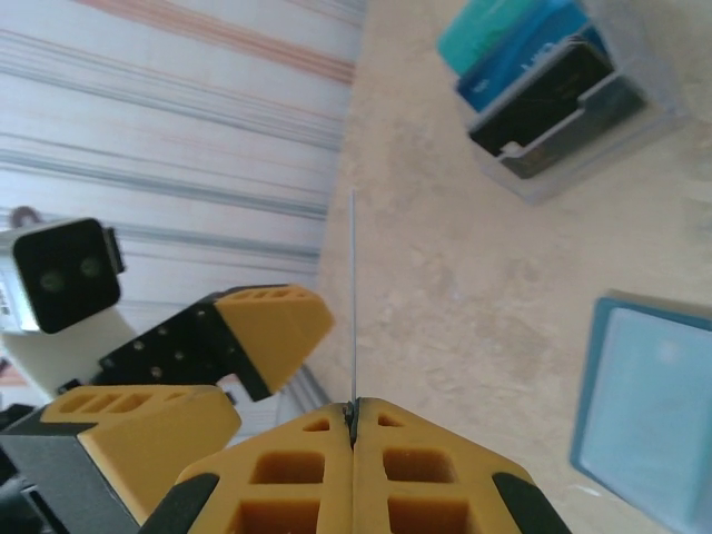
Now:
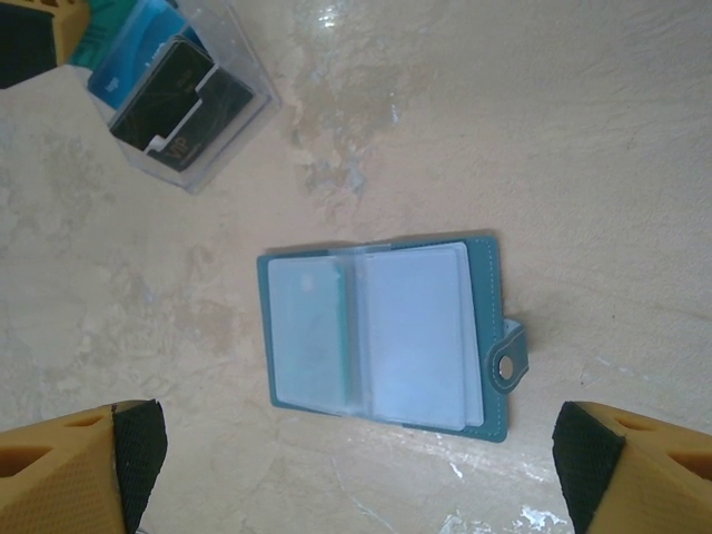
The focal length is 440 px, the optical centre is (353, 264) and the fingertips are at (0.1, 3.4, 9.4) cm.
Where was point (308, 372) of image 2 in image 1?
[636, 458]
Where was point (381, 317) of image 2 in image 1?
out of view
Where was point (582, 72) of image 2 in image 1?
out of view
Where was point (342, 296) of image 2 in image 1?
out of view
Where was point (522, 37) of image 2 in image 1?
out of view
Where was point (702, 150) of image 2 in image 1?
out of view
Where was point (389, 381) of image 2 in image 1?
out of view
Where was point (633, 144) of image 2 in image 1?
out of view
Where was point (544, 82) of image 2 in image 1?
out of view
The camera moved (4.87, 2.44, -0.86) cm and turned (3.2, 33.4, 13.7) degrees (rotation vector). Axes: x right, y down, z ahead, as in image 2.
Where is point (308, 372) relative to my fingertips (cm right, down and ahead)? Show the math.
In image 1: (636, 458)
Lens distortion: small
Corrected for the turn = (636, 458) rotated by (-3.2, -33.4, -13.7) degrees = (385, 416)
Disparity in x = 385 - 308 = 77 px
Pixels from centre = 385 - 353 = 32 px
Depth = (focal length * move right - pixels from centre * move ahead) / disparity = (440 * 4.87 - 32 * (-0.86)) / 77 = (2142.8 - (-27.52)) / 77 = 2170.32 / 77 = 28.2 cm
Right of the camera = (x - centre x) * depth / focal length = (308 - 353) * 28.2 / 440 = -2.9 cm
Down from the camera = (y - centre y) * depth / focal length = (372 - 264) * 28.2 / 440 = 6.9 cm
From the fingertips = (right, down, depth) - fingertips = (-2.9, 6.9, 28.2) - (0.1, 3.4, 9.4) = (-3.0, 3.5, 18.8) cm
If I closed now, would that point be between the fingertips? no
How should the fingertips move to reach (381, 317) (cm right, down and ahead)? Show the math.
In image 1: out of view, so can't triangulate
Estimated depth: about 24.9 cm
Right of the camera = (x - centre x) * depth / focal length = (381 - 353) * 24.9 / 440 = 1.6 cm
Down from the camera = (y - centre y) * depth / focal length = (317 - 264) * 24.9 / 440 = 3.0 cm
From the fingertips = (right, down, depth) - fingertips = (1.6, 3.0, 24.9) - (0.1, 3.4, 9.4) = (1.5, -0.4, 15.5) cm
If I closed now, would that point be between the fingertips? no
